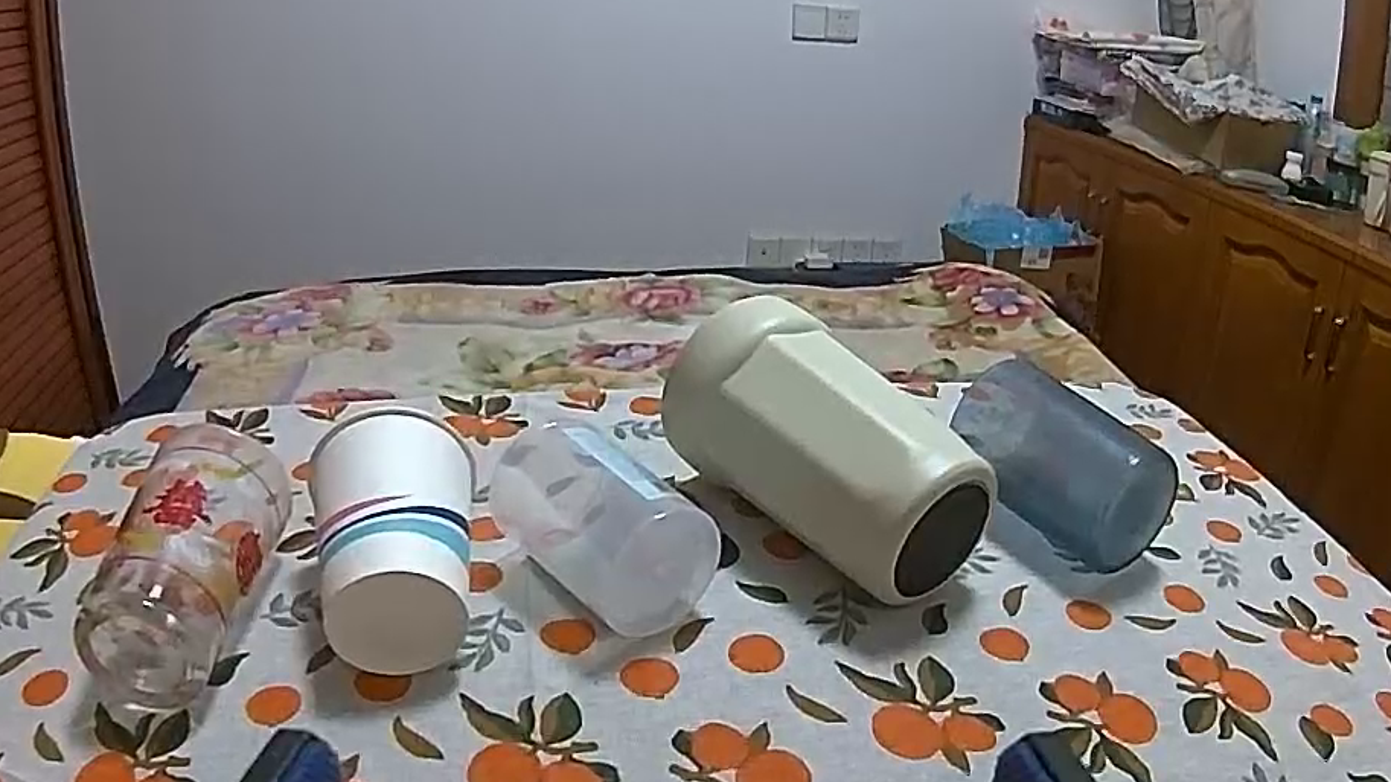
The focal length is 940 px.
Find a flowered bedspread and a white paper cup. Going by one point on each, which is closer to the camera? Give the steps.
Flowered bedspread: pixel (434, 330), depth: about 134.1 cm
White paper cup: pixel (389, 535), depth: about 31.2 cm
Compare the depths: 31.2 < 134.1
Answer: white paper cup
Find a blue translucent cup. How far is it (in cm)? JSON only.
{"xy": [1067, 462], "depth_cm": 39.0}
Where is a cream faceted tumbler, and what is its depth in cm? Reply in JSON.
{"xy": [818, 453], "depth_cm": 36.3}
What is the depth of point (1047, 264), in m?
1.99
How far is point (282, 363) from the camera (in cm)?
118.8
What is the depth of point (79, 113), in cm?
187.4
